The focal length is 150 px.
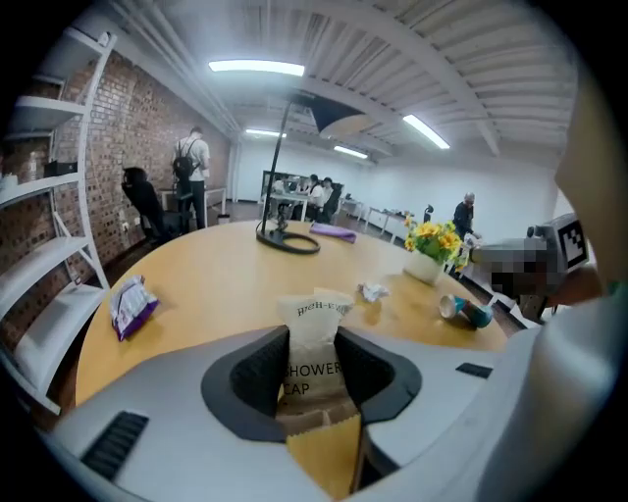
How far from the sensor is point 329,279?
0.338 meters

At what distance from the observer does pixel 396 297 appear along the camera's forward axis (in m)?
0.310

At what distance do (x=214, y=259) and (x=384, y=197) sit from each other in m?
5.534

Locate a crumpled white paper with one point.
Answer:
(372,291)

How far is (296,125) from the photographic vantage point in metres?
3.569

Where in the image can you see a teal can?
(466, 310)

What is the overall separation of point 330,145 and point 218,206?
4362mm

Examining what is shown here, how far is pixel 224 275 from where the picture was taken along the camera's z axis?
28.3 centimetres

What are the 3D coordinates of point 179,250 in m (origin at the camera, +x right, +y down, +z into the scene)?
(-0.356, 0.000, 0.320)

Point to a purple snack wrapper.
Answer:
(127,304)

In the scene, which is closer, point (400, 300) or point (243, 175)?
point (400, 300)

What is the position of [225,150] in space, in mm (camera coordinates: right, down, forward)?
(-2997, -3450, 4128)

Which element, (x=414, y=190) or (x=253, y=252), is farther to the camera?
(x=414, y=190)

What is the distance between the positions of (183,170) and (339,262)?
213.2cm

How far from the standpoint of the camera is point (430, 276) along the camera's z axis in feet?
1.221

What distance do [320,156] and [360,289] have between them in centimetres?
628.3

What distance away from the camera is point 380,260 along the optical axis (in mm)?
492

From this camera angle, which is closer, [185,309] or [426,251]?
[185,309]

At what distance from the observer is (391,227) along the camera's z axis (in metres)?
4.549

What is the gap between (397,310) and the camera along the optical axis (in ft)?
0.890
